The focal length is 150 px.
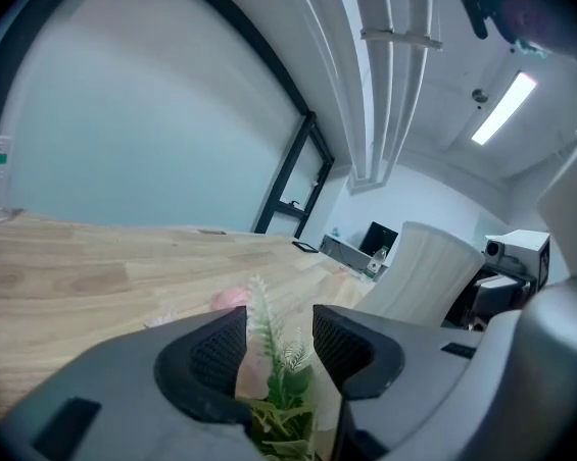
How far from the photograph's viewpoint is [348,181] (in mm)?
2218

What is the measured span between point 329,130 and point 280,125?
568 millimetres

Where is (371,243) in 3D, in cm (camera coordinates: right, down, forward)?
(126.7, 19.2, 219.9)

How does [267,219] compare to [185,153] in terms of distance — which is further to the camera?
[267,219]

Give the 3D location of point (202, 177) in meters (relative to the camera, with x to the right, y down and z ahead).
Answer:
(-0.489, -0.304, 0.788)

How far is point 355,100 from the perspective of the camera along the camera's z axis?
1.045 metres

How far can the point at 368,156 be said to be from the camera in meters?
1.965

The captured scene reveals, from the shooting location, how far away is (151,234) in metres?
0.339

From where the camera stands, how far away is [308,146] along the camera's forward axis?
151.7 cm

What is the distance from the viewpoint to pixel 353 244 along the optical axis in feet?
9.189

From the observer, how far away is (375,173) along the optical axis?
2344mm

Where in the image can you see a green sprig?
[283,382]

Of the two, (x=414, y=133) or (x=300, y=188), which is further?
(x=414, y=133)

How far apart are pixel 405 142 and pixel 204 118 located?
11.602ft

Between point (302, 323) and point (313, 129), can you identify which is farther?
point (313, 129)

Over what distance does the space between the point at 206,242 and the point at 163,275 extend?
9.05 inches

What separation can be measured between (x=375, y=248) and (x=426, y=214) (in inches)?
51.47

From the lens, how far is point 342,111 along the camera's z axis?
3.446ft
